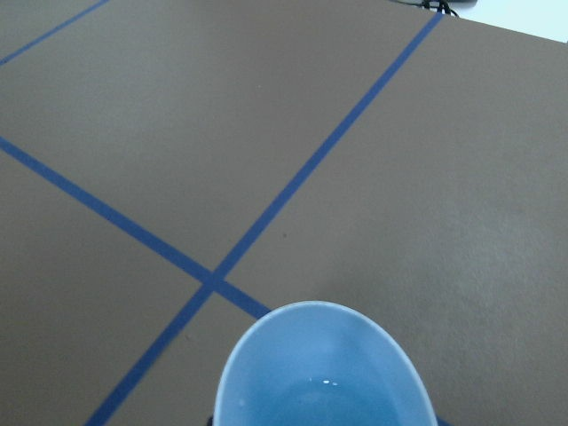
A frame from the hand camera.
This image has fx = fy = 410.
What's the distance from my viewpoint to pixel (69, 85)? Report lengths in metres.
around 0.432 m
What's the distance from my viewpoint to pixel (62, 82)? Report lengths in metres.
around 0.436 m
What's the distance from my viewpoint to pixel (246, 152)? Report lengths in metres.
around 0.348 m
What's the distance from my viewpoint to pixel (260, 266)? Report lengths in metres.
around 0.281 m
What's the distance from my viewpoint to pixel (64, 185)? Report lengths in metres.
around 0.343 m
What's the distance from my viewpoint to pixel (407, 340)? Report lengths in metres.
around 0.244 m
